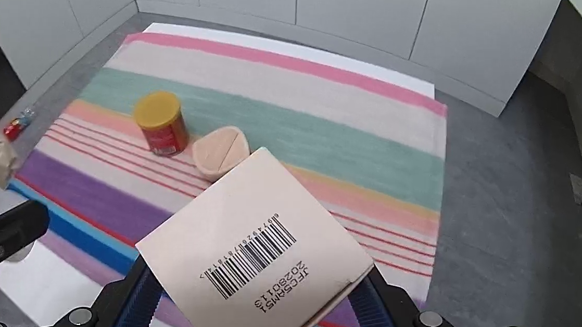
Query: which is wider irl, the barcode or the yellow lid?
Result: yellow lid
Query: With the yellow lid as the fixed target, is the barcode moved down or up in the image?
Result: up
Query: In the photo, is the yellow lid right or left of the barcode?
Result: left
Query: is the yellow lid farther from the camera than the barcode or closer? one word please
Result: farther
